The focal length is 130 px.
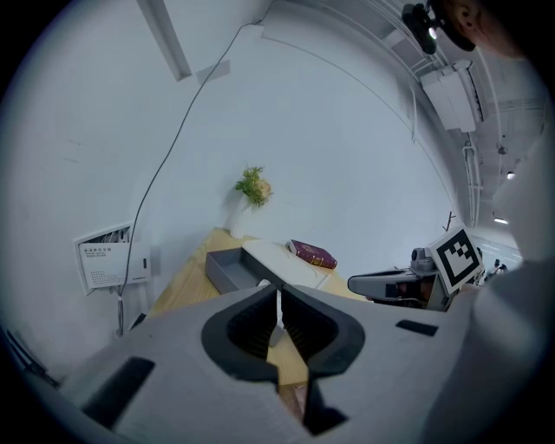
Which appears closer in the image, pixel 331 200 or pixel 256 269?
pixel 256 269

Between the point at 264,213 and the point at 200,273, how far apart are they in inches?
17.44

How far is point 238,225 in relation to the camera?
568 millimetres

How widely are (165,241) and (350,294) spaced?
91.3 cm

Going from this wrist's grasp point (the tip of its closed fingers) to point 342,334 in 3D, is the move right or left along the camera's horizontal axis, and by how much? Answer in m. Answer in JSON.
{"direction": "right", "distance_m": 0.021}

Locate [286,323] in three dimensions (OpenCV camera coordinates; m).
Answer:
(0.008, 0.086, 0.093)

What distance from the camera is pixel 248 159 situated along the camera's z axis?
61.4 centimetres

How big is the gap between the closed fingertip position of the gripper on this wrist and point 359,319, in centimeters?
6.8

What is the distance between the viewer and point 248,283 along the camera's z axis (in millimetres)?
315

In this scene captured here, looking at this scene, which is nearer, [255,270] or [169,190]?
[255,270]

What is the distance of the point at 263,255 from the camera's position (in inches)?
13.94

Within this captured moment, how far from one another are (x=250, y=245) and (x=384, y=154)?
1.15m

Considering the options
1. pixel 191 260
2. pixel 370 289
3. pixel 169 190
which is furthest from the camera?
pixel 169 190

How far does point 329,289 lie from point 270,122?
2.699 ft

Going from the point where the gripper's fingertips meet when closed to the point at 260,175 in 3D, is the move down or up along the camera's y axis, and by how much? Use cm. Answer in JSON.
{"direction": "up", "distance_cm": 28.4}

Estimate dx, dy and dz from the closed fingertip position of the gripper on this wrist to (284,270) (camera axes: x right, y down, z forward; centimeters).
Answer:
(1.2, 7.1, 20.3)

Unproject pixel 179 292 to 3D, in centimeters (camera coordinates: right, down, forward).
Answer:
(-19.8, 14.5, 20.9)

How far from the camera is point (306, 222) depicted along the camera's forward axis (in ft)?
2.40

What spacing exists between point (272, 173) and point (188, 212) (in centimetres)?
47.2

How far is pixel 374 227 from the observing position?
0.85m

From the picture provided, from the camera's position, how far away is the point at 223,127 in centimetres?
55.6

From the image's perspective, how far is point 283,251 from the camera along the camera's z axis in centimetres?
43.6

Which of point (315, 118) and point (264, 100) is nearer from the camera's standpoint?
point (264, 100)

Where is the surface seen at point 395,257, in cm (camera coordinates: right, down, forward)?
(116.9, 36.5, 100.1)

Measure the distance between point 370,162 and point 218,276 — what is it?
1069 millimetres

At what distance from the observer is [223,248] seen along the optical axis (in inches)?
17.98

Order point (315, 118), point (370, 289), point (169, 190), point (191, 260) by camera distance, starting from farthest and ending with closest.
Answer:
point (315, 118), point (169, 190), point (191, 260), point (370, 289)
